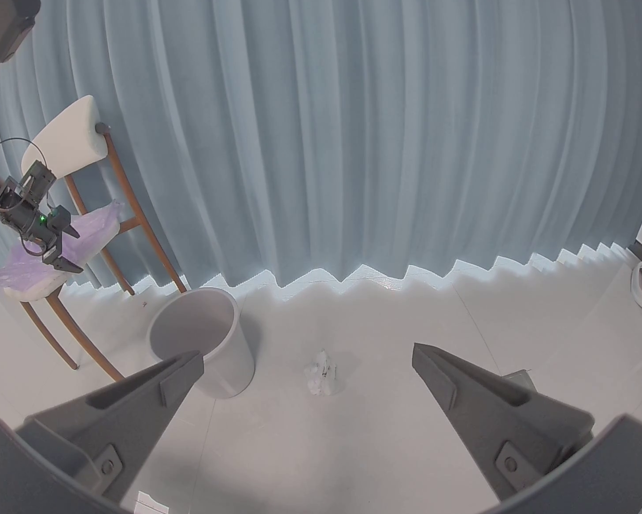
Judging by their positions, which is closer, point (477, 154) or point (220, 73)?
point (220, 73)

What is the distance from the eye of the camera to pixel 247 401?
536 millimetres

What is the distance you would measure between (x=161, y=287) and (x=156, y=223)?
25.4cm

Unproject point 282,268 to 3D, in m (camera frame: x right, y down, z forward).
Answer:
(-0.137, 0.041, 0.812)

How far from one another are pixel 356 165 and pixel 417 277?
0.507 metres

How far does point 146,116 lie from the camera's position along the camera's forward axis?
48.9 centimetres

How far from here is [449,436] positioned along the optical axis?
42.6 cm

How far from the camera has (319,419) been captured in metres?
0.495

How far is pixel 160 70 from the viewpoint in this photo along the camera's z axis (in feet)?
1.351

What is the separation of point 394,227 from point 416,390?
500 mm

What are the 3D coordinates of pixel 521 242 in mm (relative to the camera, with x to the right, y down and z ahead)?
(882, -51, 816)

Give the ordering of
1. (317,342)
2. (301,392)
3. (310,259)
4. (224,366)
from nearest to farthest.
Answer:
(224,366)
(301,392)
(317,342)
(310,259)

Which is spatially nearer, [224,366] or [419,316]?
[224,366]

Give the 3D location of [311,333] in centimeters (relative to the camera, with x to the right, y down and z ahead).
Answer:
(-2.7, 24.0, 70.7)

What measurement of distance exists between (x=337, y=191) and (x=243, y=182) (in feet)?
0.974

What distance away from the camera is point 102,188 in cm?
56.8

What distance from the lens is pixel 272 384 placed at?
57.5 cm

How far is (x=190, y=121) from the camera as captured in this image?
0.518m

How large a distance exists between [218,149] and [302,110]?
0.270 m

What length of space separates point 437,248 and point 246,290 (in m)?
0.748

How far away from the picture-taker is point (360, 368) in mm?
603

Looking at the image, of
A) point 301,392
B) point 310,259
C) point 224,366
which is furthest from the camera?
point 310,259

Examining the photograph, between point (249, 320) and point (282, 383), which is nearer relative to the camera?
point (282, 383)
